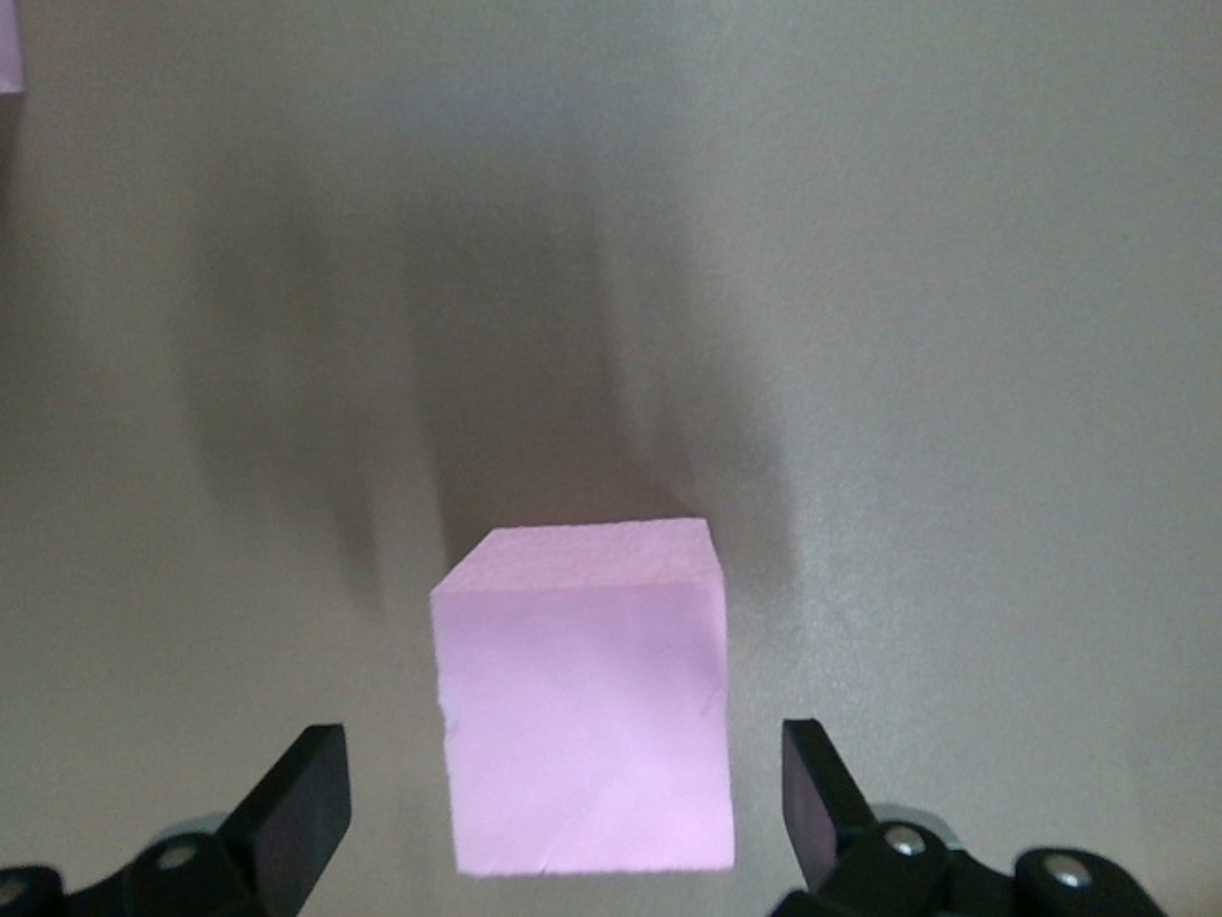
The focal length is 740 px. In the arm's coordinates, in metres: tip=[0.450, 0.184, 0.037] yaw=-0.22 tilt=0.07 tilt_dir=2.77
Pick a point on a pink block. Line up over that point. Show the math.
Pink block: pixel (579, 635)
Where the gripper would land: (566, 730)
Error right in the picture ≈ 0.005 m
Error up in the picture ≈ 0.028 m
Picture right, in the arm's axes = (cos(yaw), sin(yaw)) = (cos(-0.22), sin(-0.22)) = (0.976, -0.218)
Picture up, in the arm's axes = (-sin(yaw), cos(yaw)) = (0.218, 0.976)
Move = error right × picture right + error up × picture up = 0.005 × (0.976, -0.218) + 0.028 × (0.218, 0.976) = (0.011, 0.026) m
Goal = tip + move = (0.450, 0.184) + (0.011, 0.026) = (0.461, 0.210) m
Length of the move = √(0.011² + 0.026²) = 0.028 m
Lined up before the move (within 0.02 m)? 0.028 ≥ 0.02, so no
